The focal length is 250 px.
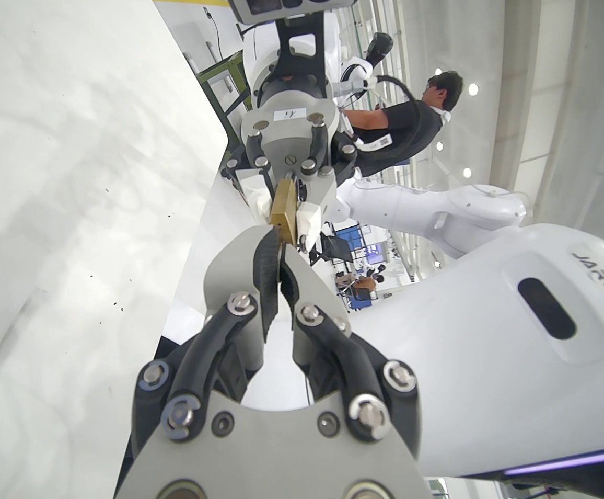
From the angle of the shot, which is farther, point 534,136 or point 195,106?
point 534,136

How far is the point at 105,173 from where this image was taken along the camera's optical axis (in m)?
0.260

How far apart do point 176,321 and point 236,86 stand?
1573 millimetres

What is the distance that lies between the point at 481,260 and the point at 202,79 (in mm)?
1833

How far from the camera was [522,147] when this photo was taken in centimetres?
369.2

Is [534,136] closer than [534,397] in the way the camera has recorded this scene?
No

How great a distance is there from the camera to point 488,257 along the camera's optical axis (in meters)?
0.319

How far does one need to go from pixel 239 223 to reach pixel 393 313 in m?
1.900

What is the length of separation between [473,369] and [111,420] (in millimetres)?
350

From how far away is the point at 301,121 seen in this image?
0.568ft

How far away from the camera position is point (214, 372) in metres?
0.069

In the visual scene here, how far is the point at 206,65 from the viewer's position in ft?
7.465

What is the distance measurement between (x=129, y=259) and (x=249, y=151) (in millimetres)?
205

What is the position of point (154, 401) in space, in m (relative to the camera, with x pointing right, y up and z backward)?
(-0.040, -0.041, -0.063)

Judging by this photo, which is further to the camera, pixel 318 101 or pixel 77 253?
pixel 77 253

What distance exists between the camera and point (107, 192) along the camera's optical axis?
0.257 m

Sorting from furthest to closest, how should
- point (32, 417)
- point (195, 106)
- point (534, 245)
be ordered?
point (195, 106) > point (534, 245) > point (32, 417)

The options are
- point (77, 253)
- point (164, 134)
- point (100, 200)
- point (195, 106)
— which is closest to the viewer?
point (77, 253)

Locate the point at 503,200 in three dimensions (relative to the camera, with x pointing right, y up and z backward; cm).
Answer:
(32.6, 7.9, -41.0)

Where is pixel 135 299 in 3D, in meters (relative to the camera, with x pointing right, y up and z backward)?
(-0.183, -0.055, -0.258)

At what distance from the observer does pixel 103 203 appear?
249 mm

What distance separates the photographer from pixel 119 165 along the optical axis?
0.281 meters

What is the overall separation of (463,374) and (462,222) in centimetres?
27.9
